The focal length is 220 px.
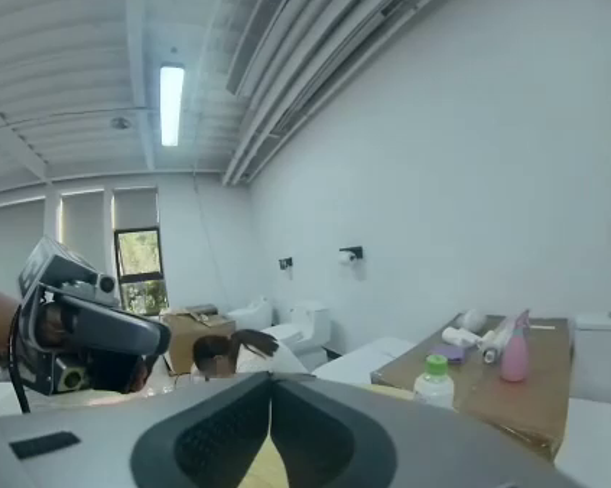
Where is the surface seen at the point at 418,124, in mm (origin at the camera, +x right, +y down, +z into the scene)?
(635, -666, 1124)

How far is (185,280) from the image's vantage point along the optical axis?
2.62 meters

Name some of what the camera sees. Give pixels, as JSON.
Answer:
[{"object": "brown-topped counter", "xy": [500, 383]}, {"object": "pink bottle", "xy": [514, 351]}]

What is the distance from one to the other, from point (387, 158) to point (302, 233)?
1.06m

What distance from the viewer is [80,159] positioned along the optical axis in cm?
184.0

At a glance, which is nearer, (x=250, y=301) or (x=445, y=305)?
(x=445, y=305)

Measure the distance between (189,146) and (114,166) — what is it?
1042mm

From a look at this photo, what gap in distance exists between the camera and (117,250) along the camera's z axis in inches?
92.27

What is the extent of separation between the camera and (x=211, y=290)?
2758mm

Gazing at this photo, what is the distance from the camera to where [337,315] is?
5.858 feet

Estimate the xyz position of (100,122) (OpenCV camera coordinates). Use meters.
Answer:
(-1.948, -1.291, 1.492)

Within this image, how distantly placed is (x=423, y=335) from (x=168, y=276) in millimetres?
2850

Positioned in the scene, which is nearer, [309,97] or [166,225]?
[309,97]

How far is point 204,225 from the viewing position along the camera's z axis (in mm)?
2855

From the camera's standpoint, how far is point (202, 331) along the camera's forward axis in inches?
69.86

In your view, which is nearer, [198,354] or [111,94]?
[198,354]

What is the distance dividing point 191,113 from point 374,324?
2521 millimetres

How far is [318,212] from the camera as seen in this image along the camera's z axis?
6.283ft
